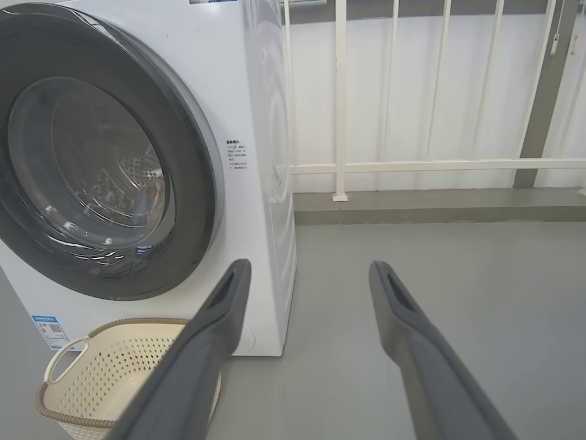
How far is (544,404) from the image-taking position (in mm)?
524

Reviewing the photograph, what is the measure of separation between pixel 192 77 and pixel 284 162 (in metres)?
0.316

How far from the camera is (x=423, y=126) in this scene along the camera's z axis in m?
1.246

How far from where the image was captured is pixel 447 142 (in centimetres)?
126.8

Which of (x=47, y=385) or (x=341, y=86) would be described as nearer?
(x=47, y=385)

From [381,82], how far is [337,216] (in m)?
0.567

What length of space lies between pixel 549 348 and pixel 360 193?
0.961 metres

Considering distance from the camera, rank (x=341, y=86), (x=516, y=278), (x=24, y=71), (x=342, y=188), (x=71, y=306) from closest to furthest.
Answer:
(x=24, y=71) < (x=71, y=306) < (x=516, y=278) < (x=341, y=86) < (x=342, y=188)

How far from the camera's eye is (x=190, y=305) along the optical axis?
2.006ft

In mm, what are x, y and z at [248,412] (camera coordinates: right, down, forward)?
(-83, 358, 561)

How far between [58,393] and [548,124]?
5.672ft

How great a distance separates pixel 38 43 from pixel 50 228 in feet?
1.056

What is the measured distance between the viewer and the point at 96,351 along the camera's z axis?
601 millimetres

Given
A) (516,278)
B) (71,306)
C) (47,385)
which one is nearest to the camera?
(47,385)

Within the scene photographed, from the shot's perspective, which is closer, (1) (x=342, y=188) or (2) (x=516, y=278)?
(2) (x=516, y=278)

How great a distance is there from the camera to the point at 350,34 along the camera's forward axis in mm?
1122

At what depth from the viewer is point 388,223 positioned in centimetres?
131.5

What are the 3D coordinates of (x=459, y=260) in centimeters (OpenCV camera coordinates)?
(55.2, 13.5, 99.1)

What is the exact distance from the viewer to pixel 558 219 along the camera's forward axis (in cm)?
120.0

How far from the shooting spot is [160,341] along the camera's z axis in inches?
25.01

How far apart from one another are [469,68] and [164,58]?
3.865 ft

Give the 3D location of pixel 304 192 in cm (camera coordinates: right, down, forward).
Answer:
(5.2, -12.6, 139.8)

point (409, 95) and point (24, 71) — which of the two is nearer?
point (24, 71)
